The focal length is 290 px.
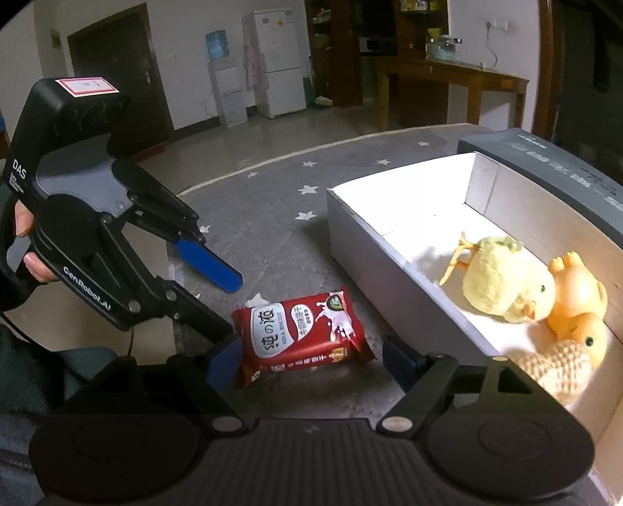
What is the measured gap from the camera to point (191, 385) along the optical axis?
0.07m

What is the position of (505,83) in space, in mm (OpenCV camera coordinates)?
(1110, -1051, 1111)

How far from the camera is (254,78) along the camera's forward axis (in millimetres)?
2827

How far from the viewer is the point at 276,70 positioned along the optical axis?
270.3 centimetres

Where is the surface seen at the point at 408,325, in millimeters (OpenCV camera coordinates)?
(58, 34, 164)

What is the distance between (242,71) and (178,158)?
1.33 meters

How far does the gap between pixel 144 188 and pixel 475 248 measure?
9.64 inches

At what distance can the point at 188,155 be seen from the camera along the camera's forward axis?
253.1 centimetres

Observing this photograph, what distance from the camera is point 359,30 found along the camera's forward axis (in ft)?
8.77

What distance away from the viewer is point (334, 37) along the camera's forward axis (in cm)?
267.4

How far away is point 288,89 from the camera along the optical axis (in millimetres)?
2923

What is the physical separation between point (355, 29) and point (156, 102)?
252.9cm

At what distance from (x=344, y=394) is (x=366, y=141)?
431 millimetres

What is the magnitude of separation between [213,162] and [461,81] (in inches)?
77.16

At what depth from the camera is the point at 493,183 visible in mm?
240

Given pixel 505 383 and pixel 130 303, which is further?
pixel 130 303

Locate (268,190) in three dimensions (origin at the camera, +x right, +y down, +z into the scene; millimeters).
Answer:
(-54, -99, 357)

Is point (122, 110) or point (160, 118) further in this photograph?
point (160, 118)

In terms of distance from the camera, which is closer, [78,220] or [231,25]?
[78,220]

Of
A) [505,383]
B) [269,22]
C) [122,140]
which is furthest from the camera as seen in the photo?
[122,140]

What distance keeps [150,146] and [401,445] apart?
3802 mm

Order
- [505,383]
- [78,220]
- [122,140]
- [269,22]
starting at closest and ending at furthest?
[505,383] → [78,220] → [269,22] → [122,140]

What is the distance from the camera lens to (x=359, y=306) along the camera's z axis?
0.689ft
